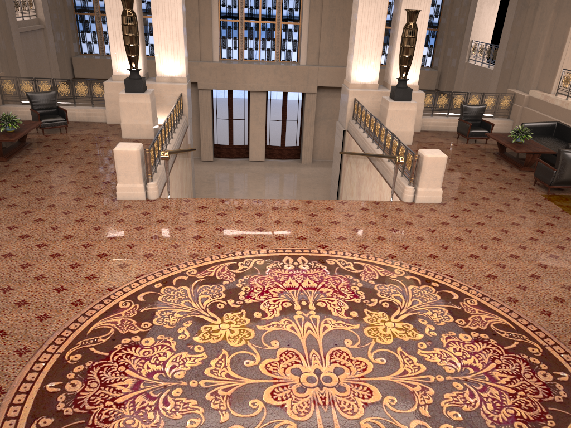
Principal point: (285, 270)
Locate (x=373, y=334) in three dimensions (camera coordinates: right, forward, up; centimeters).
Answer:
(90, 498, -65)

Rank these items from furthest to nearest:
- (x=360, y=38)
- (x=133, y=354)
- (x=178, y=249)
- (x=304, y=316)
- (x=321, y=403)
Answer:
(x=360, y=38), (x=178, y=249), (x=304, y=316), (x=133, y=354), (x=321, y=403)

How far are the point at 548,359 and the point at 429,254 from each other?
7.29ft

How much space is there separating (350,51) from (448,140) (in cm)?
330

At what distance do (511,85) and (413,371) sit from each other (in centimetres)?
1233

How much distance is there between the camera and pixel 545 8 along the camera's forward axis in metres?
12.1

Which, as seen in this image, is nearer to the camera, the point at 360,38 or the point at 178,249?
the point at 178,249

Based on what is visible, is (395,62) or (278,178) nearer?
(395,62)

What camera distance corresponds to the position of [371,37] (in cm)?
1182

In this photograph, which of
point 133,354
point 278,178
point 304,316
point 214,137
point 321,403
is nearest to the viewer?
point 321,403

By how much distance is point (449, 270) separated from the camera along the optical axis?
6229 mm

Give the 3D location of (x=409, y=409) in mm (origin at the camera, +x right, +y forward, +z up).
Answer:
(1031, 4082, -1160)

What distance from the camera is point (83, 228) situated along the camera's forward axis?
683 cm

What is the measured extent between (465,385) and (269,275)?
2.56 m

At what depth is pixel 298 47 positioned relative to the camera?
18.5 metres

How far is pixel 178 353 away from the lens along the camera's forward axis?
4.59m

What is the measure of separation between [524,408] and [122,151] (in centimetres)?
632

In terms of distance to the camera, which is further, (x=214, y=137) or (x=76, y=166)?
(x=214, y=137)

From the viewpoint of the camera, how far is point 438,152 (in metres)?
8.01

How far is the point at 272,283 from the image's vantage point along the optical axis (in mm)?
5769

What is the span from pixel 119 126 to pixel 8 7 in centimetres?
480

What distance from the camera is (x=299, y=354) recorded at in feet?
15.3

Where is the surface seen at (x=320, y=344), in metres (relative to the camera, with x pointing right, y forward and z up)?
(0.34, 4.80, -0.72)
